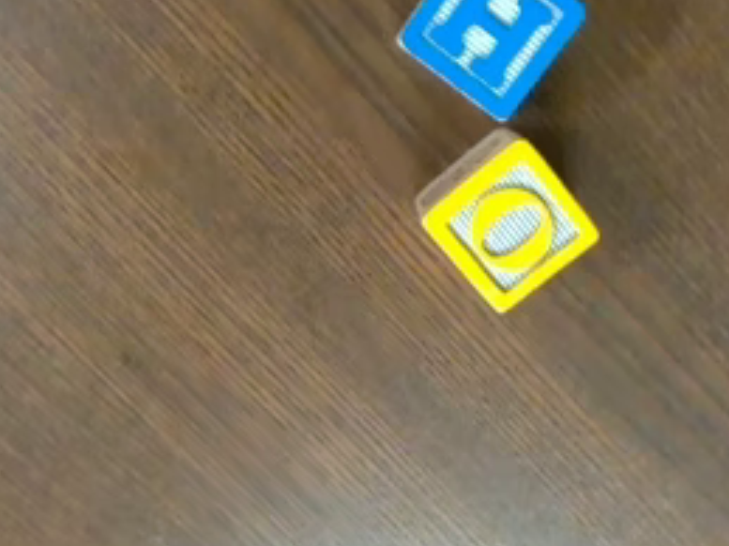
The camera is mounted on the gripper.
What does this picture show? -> It shows a yellow block and a blue block with raised characters on a dark brown wood-grain surface.
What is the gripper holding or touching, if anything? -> Nothing; no gripper is visible
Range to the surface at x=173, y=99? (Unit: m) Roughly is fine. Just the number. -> 0.24
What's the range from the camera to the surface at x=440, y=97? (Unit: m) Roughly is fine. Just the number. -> 0.24
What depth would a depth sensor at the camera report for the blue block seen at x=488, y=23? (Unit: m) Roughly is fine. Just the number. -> 0.20
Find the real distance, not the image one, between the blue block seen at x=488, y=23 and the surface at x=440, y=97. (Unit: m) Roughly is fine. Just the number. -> 0.04
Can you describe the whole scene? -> Two lettered toy blocks sit on a brown wood-grain surface, seen from above. The yellow-framed one shows a round, O-like character, and the blue one is partly cut off by the top edge of the photo. The rest of the surface is empty.
